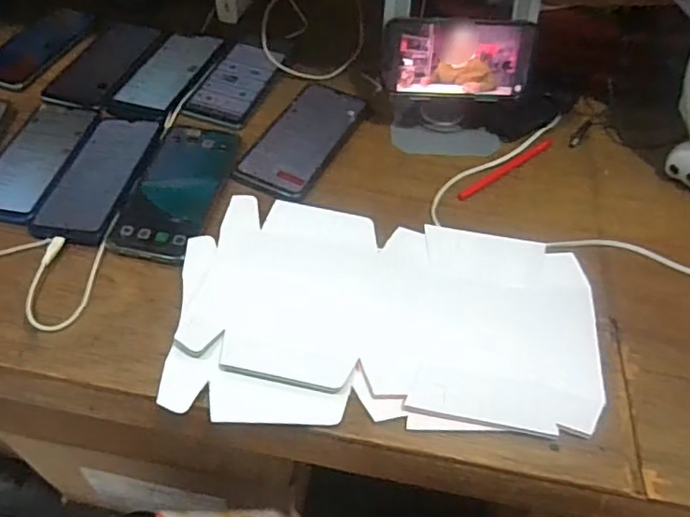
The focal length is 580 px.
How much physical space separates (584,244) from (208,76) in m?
0.439

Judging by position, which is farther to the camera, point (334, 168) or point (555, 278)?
point (334, 168)

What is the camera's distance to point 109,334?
46.5 cm

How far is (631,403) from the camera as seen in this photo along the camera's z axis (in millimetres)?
444

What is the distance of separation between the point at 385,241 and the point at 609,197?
0.231 meters

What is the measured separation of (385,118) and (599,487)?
0.413 m

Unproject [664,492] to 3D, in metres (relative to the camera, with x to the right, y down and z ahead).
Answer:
(0.210, 0.155, 0.402)

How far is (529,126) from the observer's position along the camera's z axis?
2.112 feet

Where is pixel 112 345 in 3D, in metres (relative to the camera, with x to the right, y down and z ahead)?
(-0.188, 0.070, 0.459)

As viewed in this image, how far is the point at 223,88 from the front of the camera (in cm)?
65.7

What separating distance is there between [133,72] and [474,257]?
44.7 centimetres

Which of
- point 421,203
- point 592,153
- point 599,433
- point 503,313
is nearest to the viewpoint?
point 599,433

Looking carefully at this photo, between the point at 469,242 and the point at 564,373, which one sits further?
the point at 469,242

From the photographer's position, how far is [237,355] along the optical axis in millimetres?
451

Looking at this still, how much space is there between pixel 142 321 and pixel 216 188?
0.155 m

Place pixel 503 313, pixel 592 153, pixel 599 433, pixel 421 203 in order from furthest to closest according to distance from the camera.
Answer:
pixel 592 153 → pixel 421 203 → pixel 503 313 → pixel 599 433

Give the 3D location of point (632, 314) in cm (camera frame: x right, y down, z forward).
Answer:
(23.5, 4.6, 49.5)

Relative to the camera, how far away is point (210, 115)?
0.631 metres

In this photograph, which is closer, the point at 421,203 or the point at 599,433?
the point at 599,433

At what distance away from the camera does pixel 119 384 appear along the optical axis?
435 mm

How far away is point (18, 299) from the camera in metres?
0.477

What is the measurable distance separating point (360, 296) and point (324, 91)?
0.278 metres

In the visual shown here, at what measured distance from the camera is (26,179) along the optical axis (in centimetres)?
55.2
